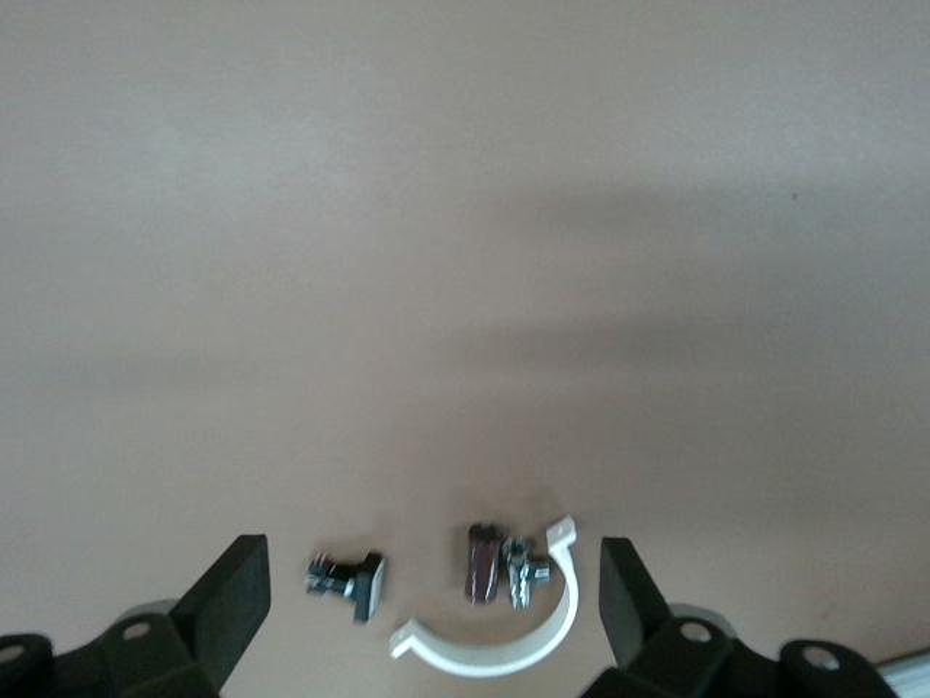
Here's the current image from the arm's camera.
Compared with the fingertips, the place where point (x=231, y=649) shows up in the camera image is lower.
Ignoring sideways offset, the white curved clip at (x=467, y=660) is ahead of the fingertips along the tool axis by 32 cm.
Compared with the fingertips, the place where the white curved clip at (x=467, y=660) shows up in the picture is lower.
